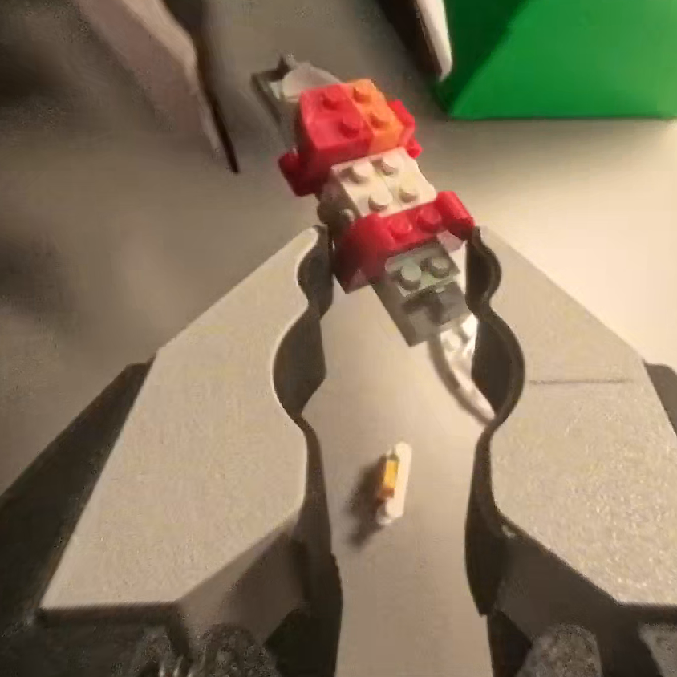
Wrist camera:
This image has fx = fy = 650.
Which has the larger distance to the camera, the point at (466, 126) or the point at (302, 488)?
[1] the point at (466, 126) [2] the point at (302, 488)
1
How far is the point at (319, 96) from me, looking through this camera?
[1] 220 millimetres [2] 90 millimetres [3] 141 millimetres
3
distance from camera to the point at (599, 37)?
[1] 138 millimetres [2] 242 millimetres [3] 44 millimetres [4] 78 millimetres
2
